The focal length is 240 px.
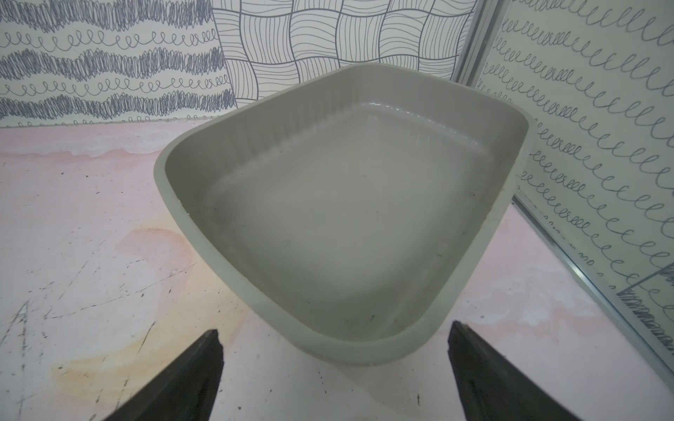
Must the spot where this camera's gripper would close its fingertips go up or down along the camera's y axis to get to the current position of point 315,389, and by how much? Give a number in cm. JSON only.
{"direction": "down", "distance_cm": 5.8}

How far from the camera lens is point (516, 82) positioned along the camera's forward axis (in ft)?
1.098

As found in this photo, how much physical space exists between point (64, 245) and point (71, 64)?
0.905 feet

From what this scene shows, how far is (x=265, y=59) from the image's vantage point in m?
0.361

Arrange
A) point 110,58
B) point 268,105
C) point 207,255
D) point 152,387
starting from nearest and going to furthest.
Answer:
point 152,387 → point 207,255 → point 268,105 → point 110,58

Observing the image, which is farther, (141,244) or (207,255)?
(141,244)

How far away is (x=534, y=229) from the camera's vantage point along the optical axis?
238 millimetres

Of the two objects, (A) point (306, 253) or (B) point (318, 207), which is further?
(B) point (318, 207)

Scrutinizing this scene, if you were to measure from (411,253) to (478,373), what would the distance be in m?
0.142

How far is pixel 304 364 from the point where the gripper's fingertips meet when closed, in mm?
82

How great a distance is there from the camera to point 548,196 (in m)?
0.301

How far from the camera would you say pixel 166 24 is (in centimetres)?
31.4

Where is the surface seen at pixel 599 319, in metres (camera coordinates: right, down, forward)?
(0.204, 0.082, 0.181)

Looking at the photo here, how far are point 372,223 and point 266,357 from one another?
0.141m

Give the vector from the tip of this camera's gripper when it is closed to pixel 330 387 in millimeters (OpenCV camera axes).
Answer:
(-3, 58, 55)

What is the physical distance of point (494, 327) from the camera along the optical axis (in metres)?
0.176

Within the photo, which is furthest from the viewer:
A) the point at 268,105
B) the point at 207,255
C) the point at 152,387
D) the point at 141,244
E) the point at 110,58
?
the point at 110,58

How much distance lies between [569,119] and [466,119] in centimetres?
10.6

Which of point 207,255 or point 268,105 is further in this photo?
point 268,105

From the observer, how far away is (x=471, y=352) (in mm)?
81

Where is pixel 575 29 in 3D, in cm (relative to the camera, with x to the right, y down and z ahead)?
(26.5, -18.0, 25.7)

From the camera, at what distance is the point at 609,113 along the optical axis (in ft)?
0.769

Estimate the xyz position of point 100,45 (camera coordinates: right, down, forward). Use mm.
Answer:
(-315, -202, 317)

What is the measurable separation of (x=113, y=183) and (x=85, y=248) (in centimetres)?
8.9

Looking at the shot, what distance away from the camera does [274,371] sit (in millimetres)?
155

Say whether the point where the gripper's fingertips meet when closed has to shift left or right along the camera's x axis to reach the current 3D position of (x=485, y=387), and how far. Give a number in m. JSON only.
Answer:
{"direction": "right", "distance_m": 0.048}

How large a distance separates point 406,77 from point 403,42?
0.070m
